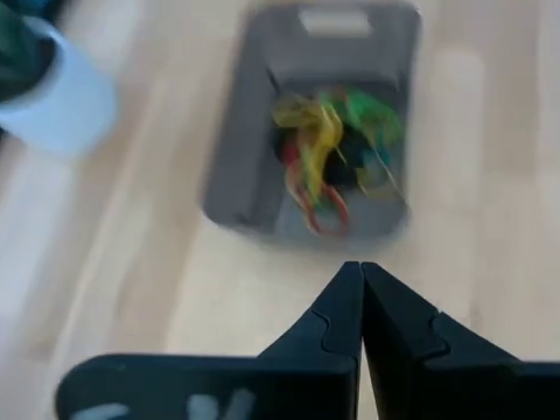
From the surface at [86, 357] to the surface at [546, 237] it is 15.1 inches.
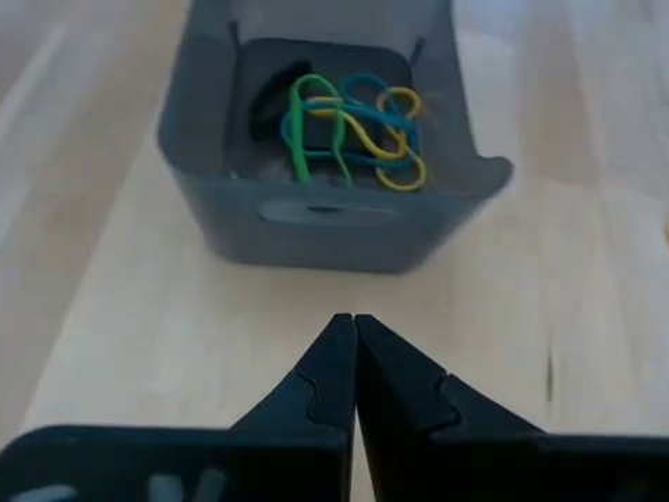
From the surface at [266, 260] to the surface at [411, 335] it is 3.2 inches.
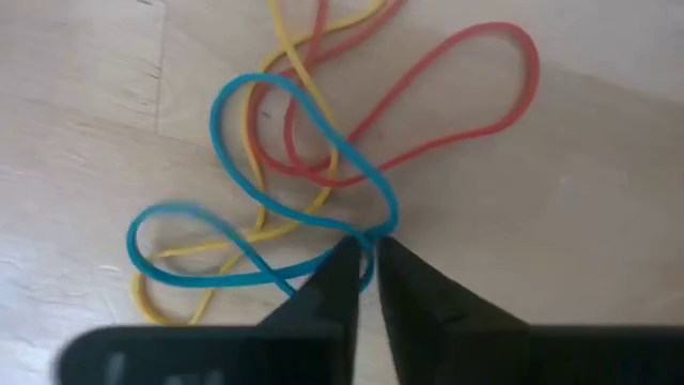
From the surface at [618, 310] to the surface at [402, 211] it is 3.0 inches.
